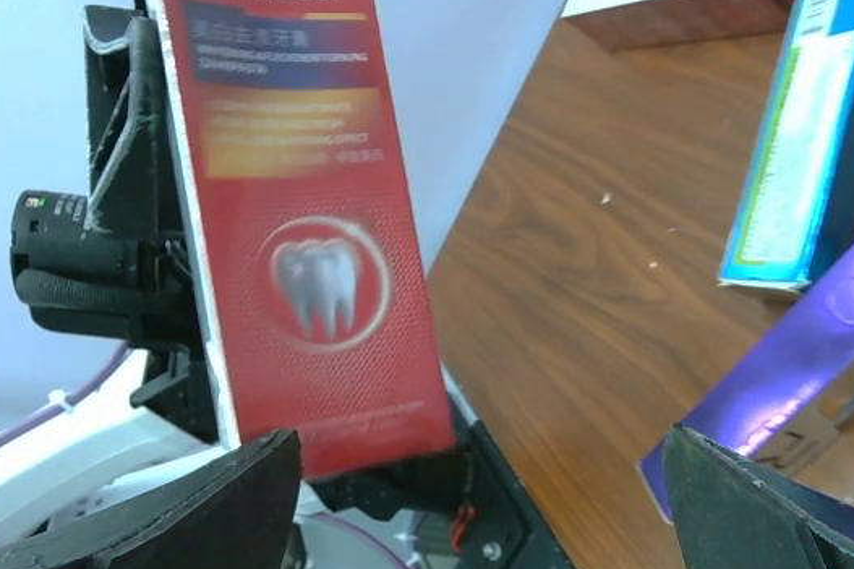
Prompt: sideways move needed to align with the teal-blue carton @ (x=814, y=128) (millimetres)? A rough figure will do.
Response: 166mm right.

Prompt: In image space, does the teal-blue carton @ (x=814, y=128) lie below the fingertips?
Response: No.

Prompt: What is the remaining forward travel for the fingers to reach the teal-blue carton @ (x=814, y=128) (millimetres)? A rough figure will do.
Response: 213mm.

